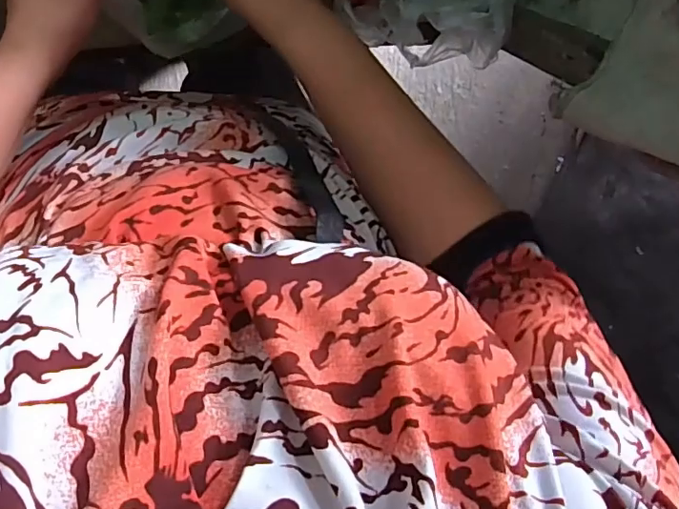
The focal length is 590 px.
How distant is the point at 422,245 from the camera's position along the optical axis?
38.6 centimetres

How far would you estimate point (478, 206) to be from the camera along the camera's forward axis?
39.4 cm

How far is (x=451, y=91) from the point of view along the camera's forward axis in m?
1.479

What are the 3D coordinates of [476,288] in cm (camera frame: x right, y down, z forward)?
(9.1, 2.3, 37.8)

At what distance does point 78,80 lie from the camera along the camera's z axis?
3.369ft

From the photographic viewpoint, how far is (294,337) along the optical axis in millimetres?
208

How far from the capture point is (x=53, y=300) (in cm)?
18.3

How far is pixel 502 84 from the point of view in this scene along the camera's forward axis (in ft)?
4.857

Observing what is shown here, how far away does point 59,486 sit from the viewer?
6.06 inches

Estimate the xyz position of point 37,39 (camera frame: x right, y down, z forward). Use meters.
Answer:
(-0.189, -0.141, 0.325)

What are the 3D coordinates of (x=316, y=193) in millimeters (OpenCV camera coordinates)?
(-13, -34, 331)

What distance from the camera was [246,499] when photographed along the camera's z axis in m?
0.173
